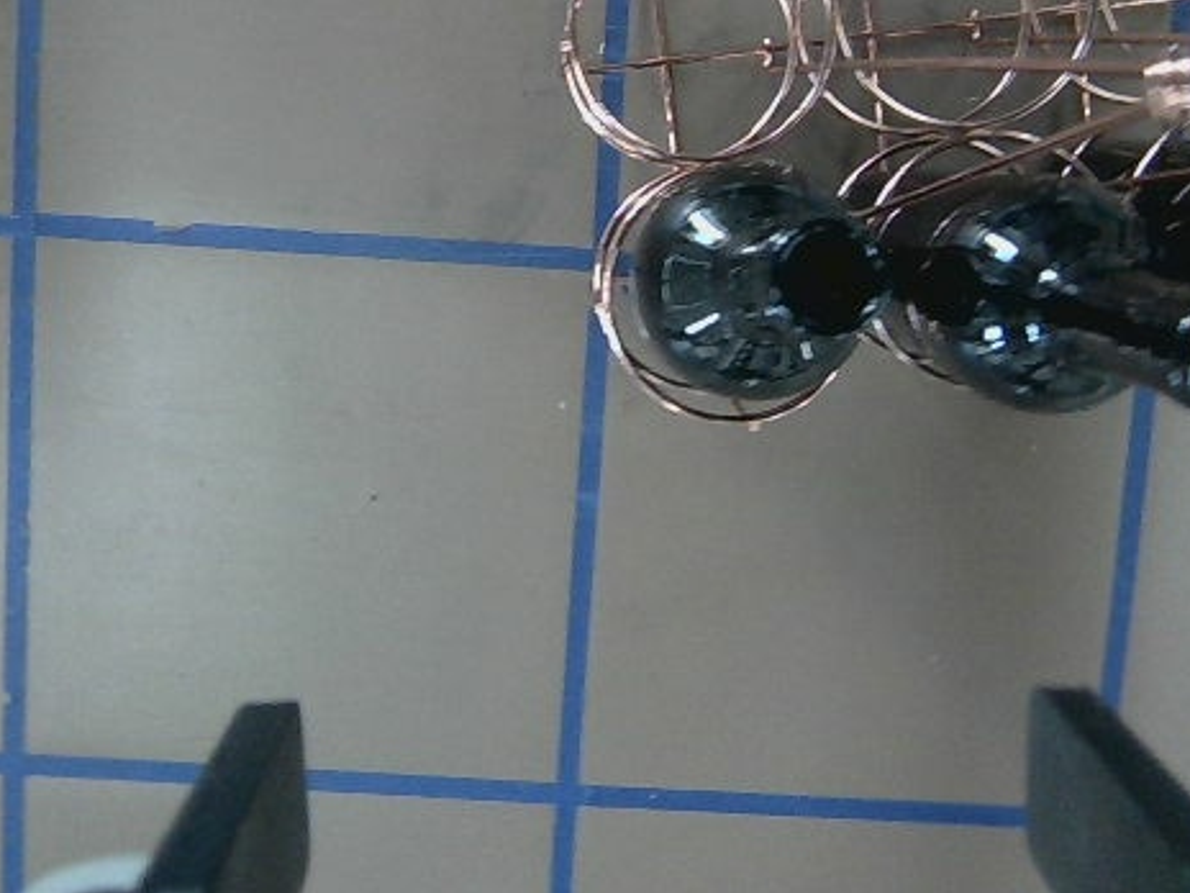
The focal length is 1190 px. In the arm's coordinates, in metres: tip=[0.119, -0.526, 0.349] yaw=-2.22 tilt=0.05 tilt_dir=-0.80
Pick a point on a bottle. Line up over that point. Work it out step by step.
Bottle: pixel (760, 280)
Going straight down, the gripper lands at: (595, 384)
Offset right in the picture ≈ 0.030 m
Offset up in the picture ≈ 0.054 m
Picture right, in the arm's axes = (cos(yaw), sin(yaw)) = (cos(-2.22), sin(-2.22)) = (-0.605, -0.797)
Picture up, in the arm's axes = (-sin(yaw), cos(yaw)) = (0.797, -0.605)
Move = offset right × picture right + offset up × picture up = 0.030 × (-0.605, -0.797) + 0.054 × (0.797, -0.605) = (0.025, -0.057) m
Goal = tip + move = (0.119, -0.526) + (0.025, -0.057) = (0.144, -0.583) m
Distance to move = √(0.025² + (-0.057)²) = 0.062 m
Lined up to begin with (within 0.02 m)? 0.062 ≥ 0.02, so no
